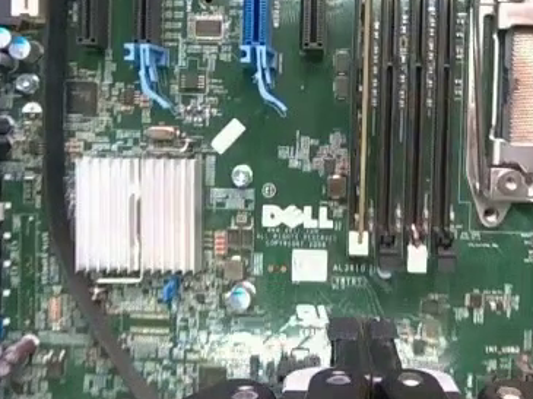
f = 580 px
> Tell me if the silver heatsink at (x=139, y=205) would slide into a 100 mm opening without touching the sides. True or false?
true
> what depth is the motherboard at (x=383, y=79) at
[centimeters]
21.1 cm
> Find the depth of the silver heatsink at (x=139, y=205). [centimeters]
21.0 cm
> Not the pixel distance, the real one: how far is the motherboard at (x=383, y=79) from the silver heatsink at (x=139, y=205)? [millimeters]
100 mm
